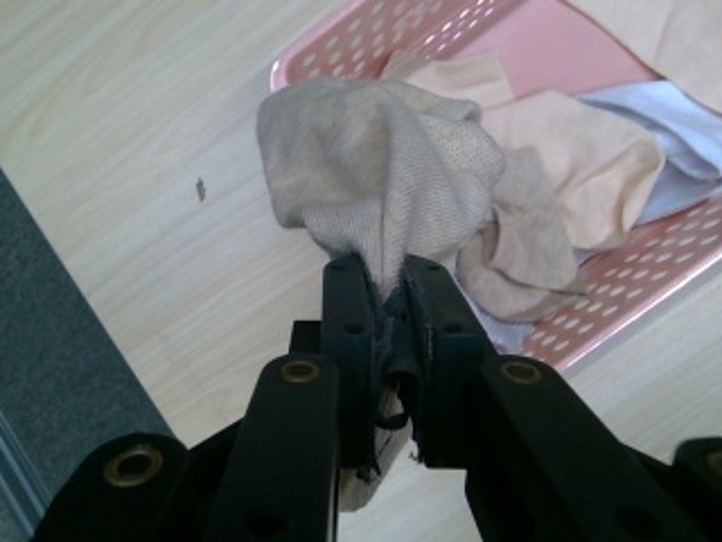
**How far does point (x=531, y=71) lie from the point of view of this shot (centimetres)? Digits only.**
32.3

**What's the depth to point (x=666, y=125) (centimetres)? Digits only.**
28.5

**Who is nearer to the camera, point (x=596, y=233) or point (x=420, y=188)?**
point (x=420, y=188)

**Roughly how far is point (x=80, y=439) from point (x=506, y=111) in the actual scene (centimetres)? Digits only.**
102.9

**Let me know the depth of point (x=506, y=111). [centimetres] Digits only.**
31.0

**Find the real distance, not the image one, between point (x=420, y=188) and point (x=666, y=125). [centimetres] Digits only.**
23.8

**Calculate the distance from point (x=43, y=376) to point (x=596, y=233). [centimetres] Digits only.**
106.0

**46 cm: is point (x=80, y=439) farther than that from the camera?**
yep

